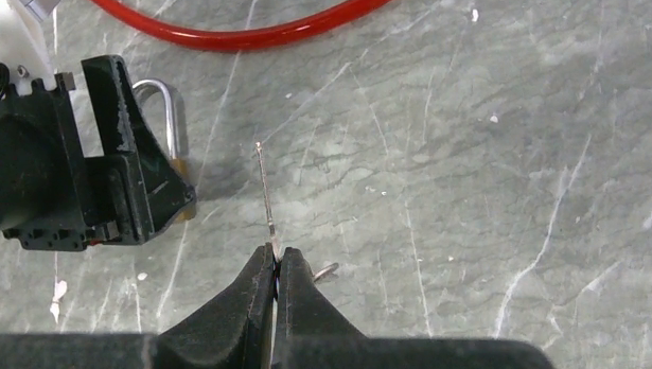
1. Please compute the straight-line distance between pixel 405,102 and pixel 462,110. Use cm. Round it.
4cm or so.
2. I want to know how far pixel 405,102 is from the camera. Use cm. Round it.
Roughly 30cm from the viewpoint.
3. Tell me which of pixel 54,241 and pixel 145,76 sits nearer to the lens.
pixel 54,241
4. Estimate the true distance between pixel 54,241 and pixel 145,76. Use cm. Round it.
~16cm
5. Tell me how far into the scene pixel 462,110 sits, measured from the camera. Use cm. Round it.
29cm from the camera.
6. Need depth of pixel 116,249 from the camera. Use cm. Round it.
34cm from the camera.
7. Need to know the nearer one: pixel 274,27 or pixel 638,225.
That would be pixel 638,225.
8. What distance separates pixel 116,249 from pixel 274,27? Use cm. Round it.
My estimate is 20cm.
